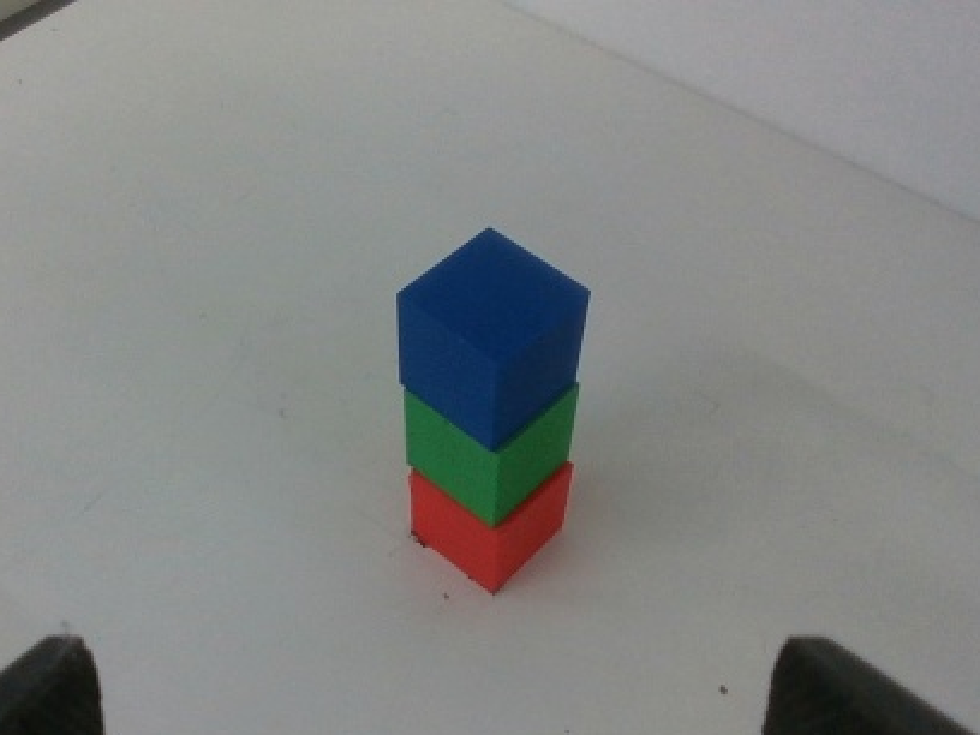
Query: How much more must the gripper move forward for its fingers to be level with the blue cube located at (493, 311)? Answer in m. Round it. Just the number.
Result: 0.27
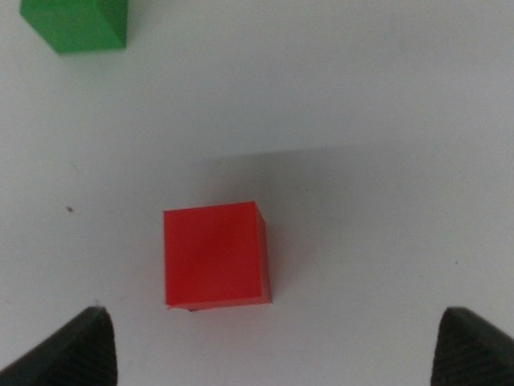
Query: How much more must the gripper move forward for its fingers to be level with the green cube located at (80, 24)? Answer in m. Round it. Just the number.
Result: 0.26
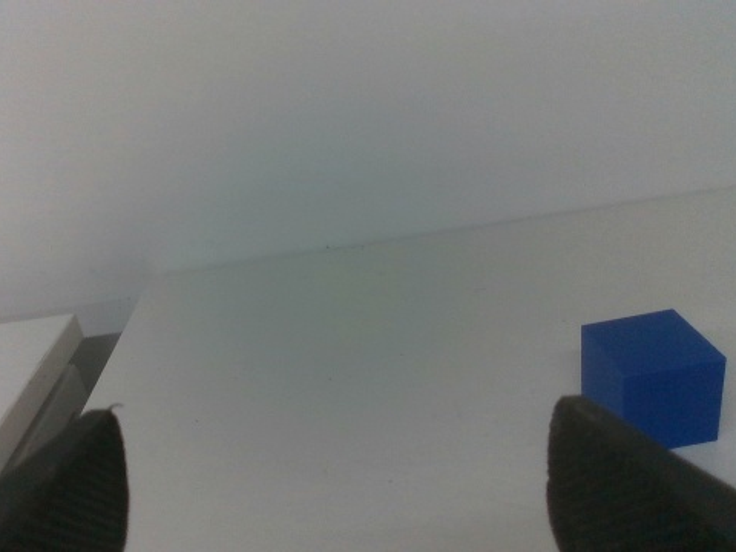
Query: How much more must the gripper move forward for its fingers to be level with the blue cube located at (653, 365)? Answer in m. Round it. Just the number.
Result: 0.19
